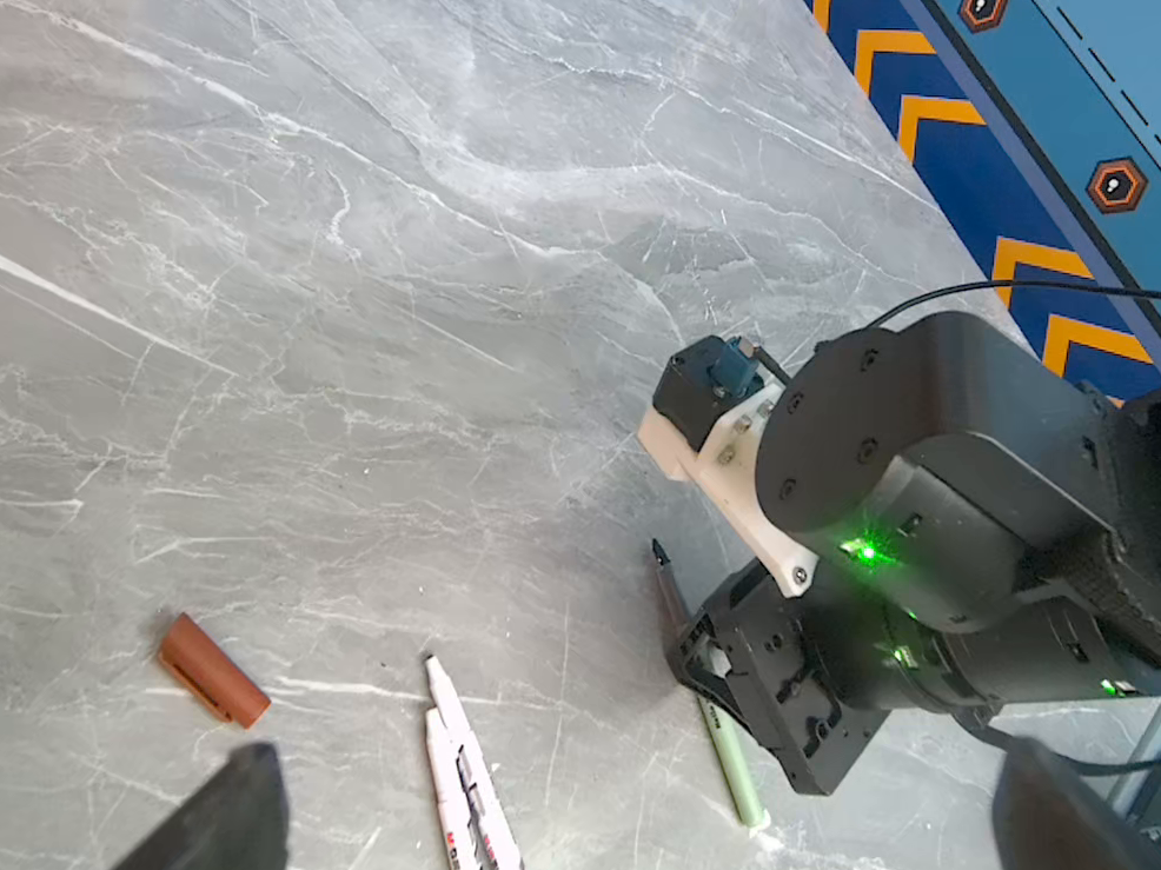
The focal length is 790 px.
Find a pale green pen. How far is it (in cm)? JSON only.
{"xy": [740, 777], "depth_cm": 35.2}
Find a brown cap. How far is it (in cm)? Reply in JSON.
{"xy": [191, 655], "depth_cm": 26.6}
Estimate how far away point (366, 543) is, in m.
0.323
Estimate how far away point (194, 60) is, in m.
0.389
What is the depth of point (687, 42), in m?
0.631
